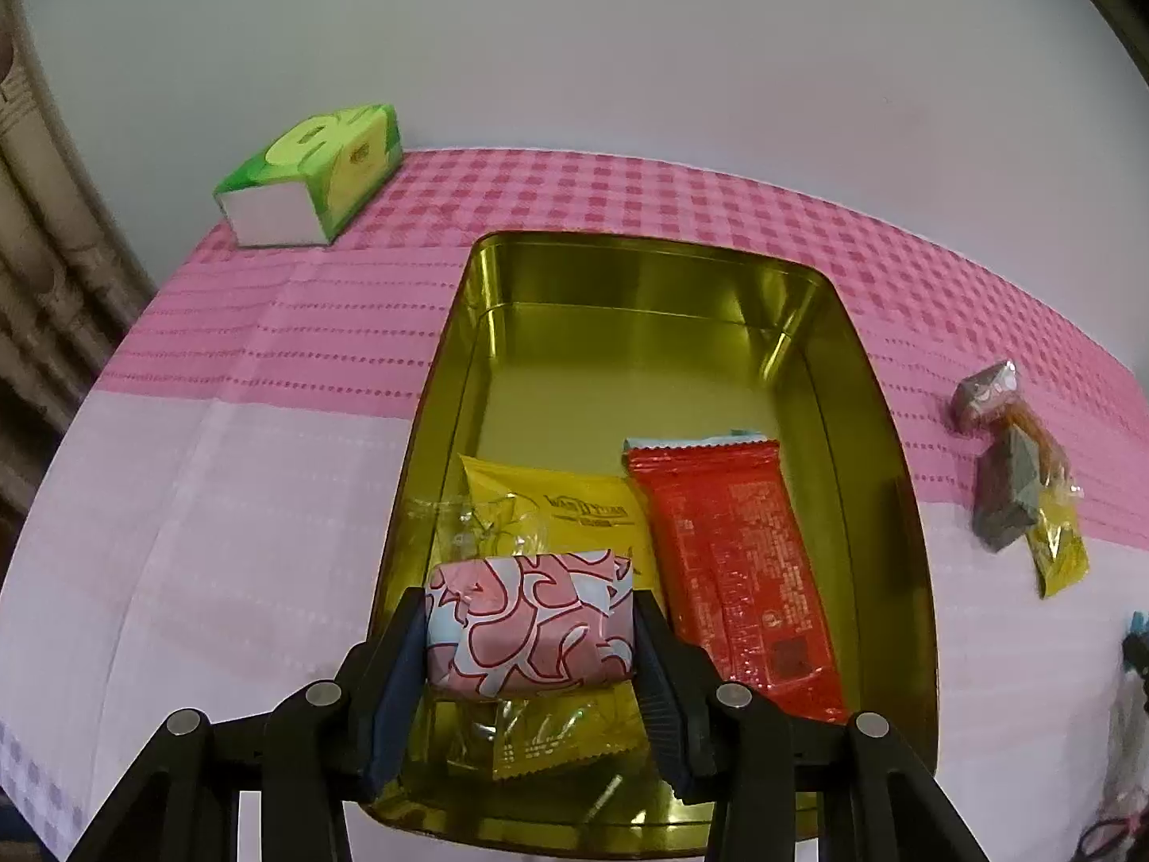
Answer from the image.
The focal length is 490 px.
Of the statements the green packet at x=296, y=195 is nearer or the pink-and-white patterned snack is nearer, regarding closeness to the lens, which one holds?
the pink-and-white patterned snack is nearer

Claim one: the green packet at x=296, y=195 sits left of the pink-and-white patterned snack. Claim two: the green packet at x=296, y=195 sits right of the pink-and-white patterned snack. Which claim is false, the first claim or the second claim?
the second claim

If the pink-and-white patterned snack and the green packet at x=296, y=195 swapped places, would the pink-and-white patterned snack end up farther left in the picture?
yes

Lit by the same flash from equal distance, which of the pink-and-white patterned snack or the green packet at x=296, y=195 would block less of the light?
the pink-and-white patterned snack

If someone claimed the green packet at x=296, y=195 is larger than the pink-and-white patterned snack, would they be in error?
no

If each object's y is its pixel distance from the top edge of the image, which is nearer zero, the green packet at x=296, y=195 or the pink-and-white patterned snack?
the green packet

